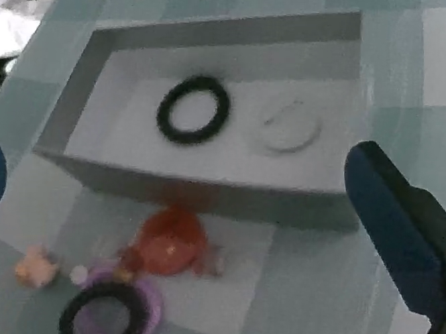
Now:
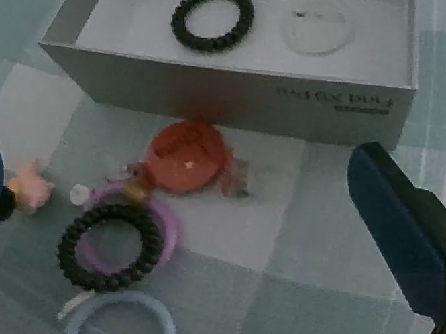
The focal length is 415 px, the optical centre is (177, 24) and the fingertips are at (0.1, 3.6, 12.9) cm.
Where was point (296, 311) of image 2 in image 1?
out of view
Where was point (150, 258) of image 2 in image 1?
[137, 329]
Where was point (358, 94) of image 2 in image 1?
[317, 194]
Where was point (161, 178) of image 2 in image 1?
[147, 261]
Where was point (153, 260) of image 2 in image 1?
[139, 331]
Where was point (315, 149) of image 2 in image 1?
[282, 233]
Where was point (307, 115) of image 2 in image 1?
[274, 205]
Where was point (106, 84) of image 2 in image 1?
[99, 178]
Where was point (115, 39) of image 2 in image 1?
[104, 137]
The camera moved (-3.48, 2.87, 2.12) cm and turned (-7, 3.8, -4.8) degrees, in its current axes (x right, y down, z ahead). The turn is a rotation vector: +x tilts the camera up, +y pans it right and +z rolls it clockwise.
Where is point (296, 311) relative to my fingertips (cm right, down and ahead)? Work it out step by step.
In image 1: out of view, so can't triangulate
Depth ~ 14.5 cm
Right of the camera ~ 5.2 cm
Down from the camera ~ 12.6 cm
Offset = (right, down, depth) - fingertips = (5.2, 12.6, 14.5) - (0.1, 3.6, 12.9) = (5.1, 9.0, 1.6) cm
Would the fingertips close on that exact spot? no
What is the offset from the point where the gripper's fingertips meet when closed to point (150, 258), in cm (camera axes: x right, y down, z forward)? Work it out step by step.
In image 1: (137, 329)
Lens distortion: too large to triangulate
Depth ~ 16.8 cm
Right of the camera ~ -1.2 cm
Down from the camera ~ 10.7 cm
Offset = (right, down, depth) - fingertips = (-1.2, 10.7, 16.8) - (0.1, 3.6, 12.9) = (-1.3, 7.1, 3.9) cm
Would the fingertips close on that exact spot? no
